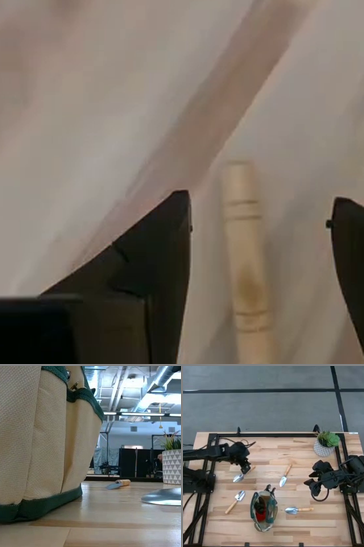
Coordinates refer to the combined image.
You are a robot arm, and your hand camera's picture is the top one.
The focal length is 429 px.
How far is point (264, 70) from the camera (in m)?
0.23
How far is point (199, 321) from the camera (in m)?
0.20
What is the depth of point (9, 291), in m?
0.20
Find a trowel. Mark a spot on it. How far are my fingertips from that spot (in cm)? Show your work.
Where the fingertips would meet: at (273, 219), depth ≈ 11.0 cm
Trowel: at (247, 266), depth ≈ 19.6 cm
Ahead = object depth - fingertip depth = 19.6 - 11.0 = 8.6 cm
Right of the fingertips ≈ -0.4 cm
Down from the fingertips ≈ 3.7 cm
Distance = √(ahead² + right² + down²) = √(8.6² + (-0.4)² + 3.7²) = 9.4 cm
